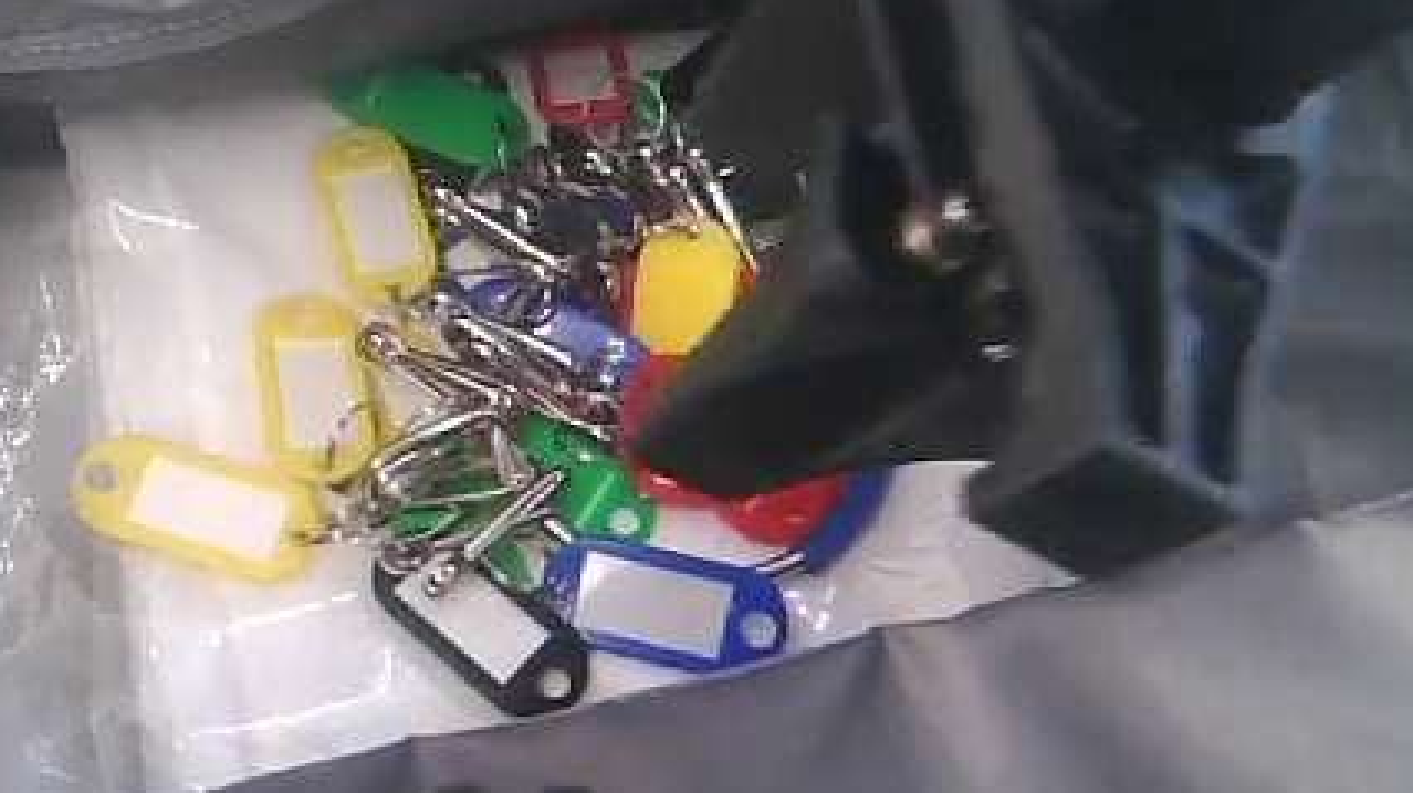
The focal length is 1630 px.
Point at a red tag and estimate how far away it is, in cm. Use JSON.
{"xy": [582, 68], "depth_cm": 38.6}
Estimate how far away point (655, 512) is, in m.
0.33
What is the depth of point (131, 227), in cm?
35.0
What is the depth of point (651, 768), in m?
0.26
